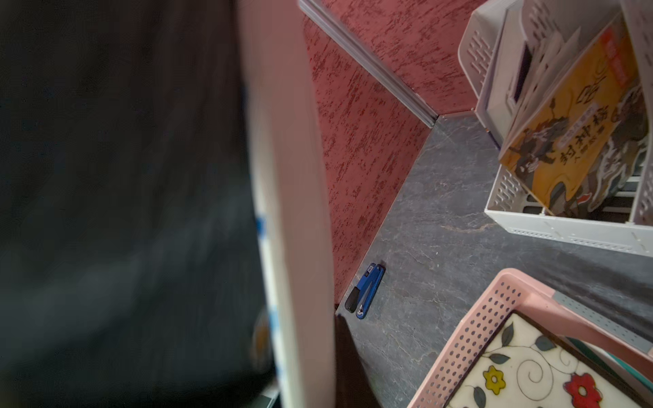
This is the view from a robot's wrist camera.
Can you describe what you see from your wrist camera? I see a grey, marbled surface beside a reddish wall, with a small blue and black tool lying near the wall. A white plastic holder with books or booklets is at the upper right, and a pink perforated basket holding a flower-patterned item is at the lower right. A large, blurry dark shape and a pale edge fill much of the left side.
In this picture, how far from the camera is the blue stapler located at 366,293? ~67.4 cm
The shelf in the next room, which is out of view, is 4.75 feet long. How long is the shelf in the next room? The shelf in the next room is 4.75 feet long.
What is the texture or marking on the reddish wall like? The reddish wall is covered with short, dark, irregular streaks.
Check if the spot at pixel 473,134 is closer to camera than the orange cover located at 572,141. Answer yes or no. no
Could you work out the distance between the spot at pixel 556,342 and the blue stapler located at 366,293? ~41.9 cm
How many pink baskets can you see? I can see one pink basket.
